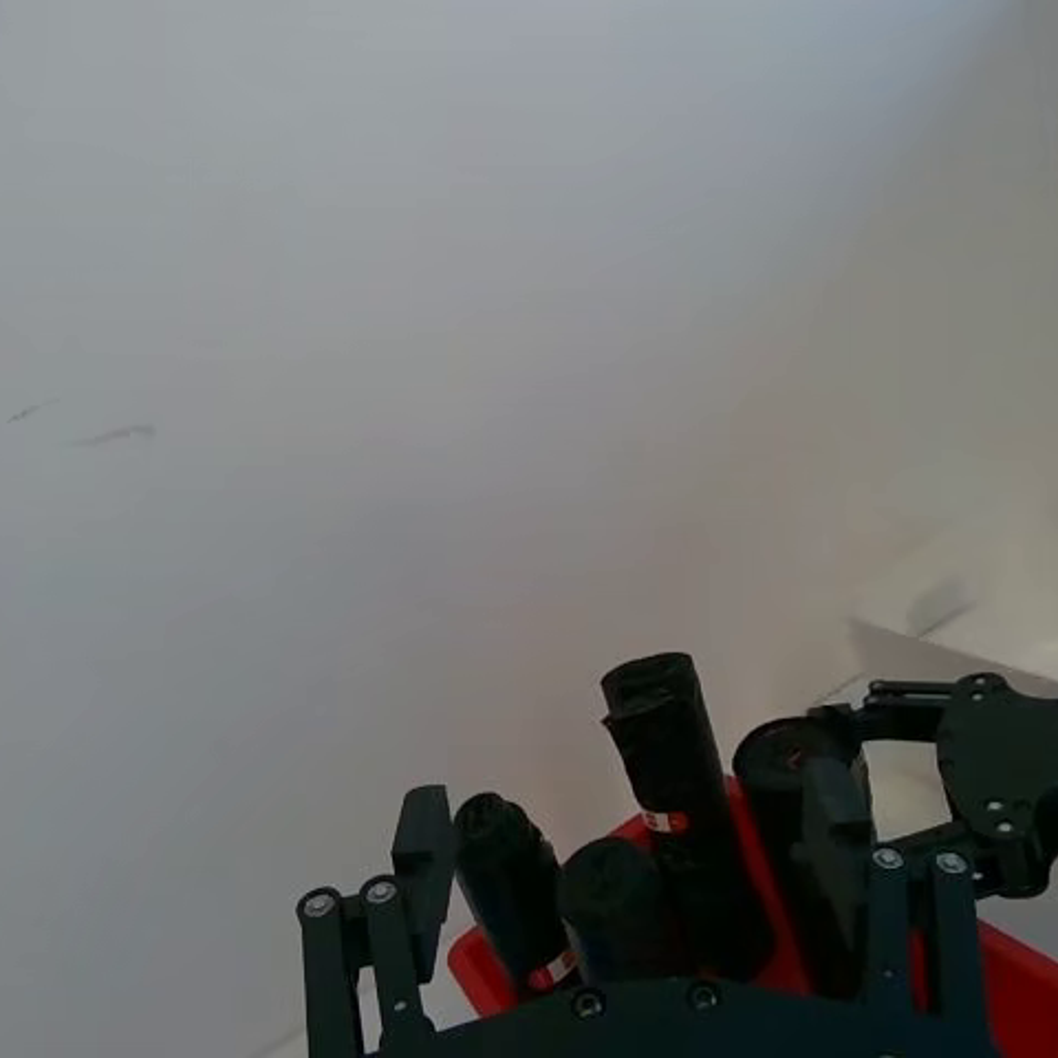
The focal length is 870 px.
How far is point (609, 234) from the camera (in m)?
0.528
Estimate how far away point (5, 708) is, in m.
0.412
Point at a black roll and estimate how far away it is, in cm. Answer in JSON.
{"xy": [660, 726], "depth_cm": 40.6}
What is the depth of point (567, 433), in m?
0.530
